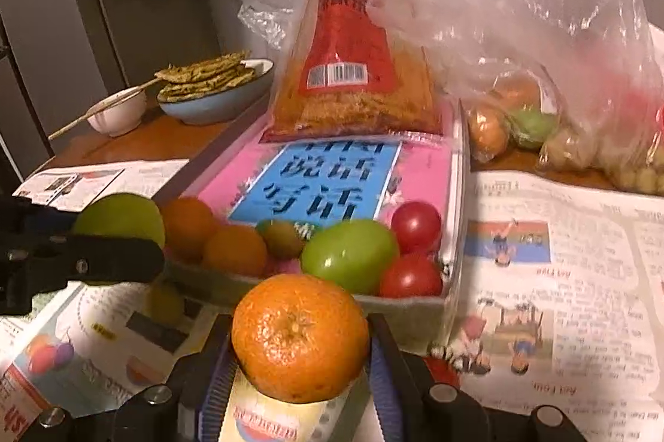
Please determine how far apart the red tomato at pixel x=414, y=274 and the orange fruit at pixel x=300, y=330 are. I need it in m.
0.087
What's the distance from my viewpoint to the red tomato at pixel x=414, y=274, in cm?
16.5
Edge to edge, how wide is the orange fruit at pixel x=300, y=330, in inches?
1.6
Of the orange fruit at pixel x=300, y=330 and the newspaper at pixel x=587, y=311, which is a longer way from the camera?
newspaper
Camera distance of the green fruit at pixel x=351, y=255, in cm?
17.5
